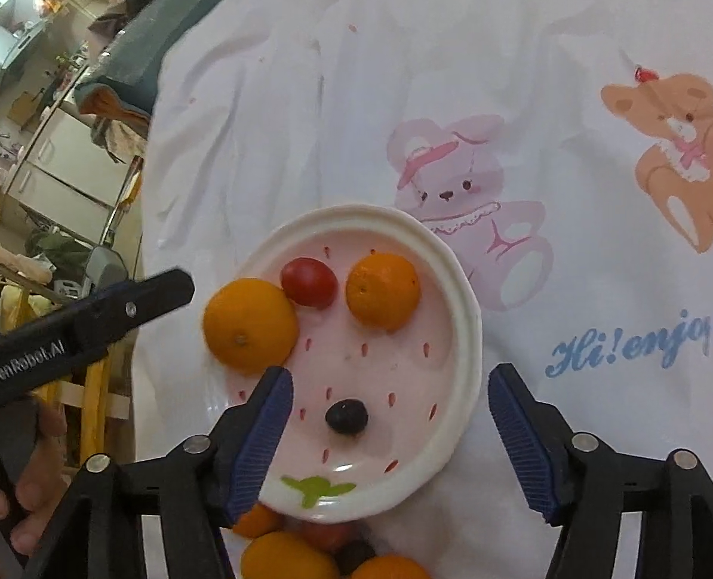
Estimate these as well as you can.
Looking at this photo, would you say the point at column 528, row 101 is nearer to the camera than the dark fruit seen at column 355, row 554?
no
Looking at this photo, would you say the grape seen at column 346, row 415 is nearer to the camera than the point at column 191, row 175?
yes
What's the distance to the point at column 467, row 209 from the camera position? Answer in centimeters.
21.2 centimeters
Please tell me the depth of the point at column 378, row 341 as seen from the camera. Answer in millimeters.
225 millimeters
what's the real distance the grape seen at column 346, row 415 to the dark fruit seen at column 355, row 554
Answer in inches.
3.4 inches
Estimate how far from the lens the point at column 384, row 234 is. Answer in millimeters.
227 millimeters
